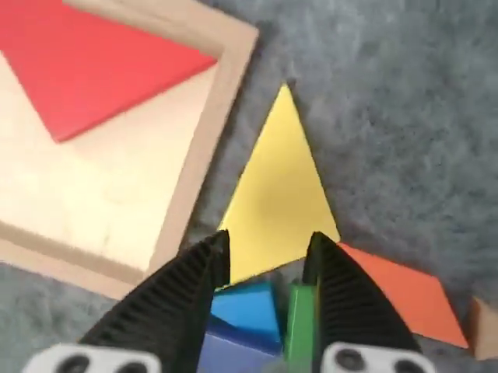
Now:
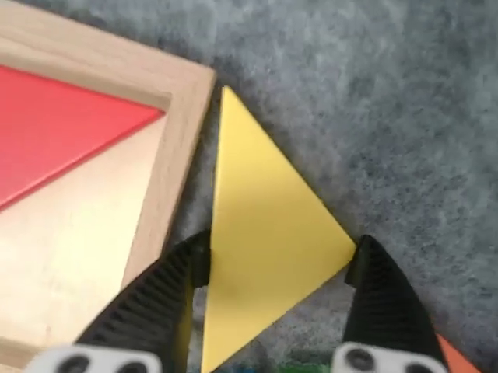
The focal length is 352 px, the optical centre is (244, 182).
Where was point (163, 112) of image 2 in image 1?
[216, 60]
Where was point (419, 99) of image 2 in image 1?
[414, 63]
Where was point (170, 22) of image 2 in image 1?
out of view
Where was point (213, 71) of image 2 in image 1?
[257, 31]
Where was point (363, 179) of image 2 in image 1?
[367, 126]
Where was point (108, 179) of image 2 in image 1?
[165, 115]
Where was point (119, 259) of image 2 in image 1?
[168, 182]
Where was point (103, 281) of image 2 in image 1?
[154, 200]
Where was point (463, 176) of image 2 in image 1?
[445, 128]
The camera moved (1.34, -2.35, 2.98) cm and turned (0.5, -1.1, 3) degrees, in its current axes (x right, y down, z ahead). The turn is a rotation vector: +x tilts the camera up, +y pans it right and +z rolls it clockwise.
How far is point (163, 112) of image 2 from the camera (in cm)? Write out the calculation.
Match in image 1: (216, 60)
Lens distortion: small
Without the rotation = (216, 60) rotated by (-0.5, 1.1, -3) degrees = (217, 65)
Disparity in x = 217 - 163 = 54 px
Pixels from centre = 217 - 244 = -27 px
Depth = (focal length * move right - pixels from centre * move ahead) / disparity = (352 * 1.34 - (-27) * 2.98) / 54 = (471.68 - (-80.46)) / 54 = 552.14 / 54 = 10.2 cm
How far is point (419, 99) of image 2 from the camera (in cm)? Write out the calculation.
Match in image 1: (414, 63)
Lens distortion: small
Without the rotation = (414, 63) rotated by (-0.5, 1.1, -3) degrees = (415, 56)
Disparity in y = 56 - 99 = -43 px
Pixels from centre = 56 - 182 = -126 px
Depth = (focal length * move down - pixels from centre * move ahead) / disparity = (352 * (-2.35) - (-126) * 2.98) / (-43) = (-827.2 - (-375.48)) / (-43) = -451.72 / (-43) = 10.5 cm
